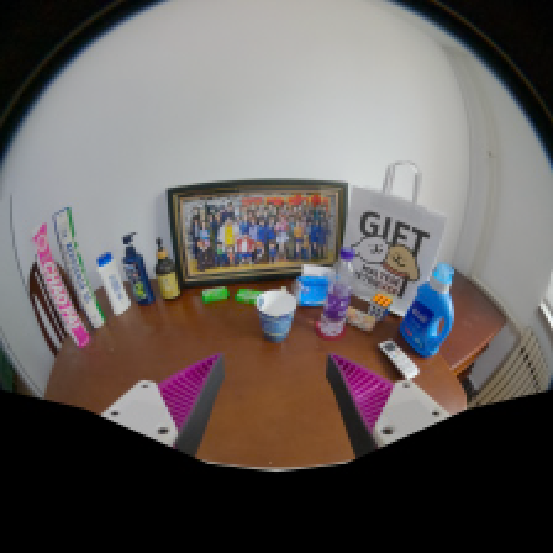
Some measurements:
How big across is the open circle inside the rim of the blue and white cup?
89 mm.
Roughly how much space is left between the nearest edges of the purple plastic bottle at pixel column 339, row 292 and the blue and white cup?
65 mm.
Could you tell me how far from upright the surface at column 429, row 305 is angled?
4°.
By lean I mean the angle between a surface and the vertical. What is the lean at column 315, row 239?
11°.
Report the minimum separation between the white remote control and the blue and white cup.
228 mm.
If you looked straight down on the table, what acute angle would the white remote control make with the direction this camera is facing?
23°.
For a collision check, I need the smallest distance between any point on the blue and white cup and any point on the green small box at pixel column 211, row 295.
168 mm.
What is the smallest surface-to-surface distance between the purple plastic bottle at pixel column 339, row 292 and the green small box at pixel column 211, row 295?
291 mm.
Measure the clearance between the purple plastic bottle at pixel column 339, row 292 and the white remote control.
101 mm.
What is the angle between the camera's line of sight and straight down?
58°.
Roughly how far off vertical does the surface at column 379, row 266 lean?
2°.
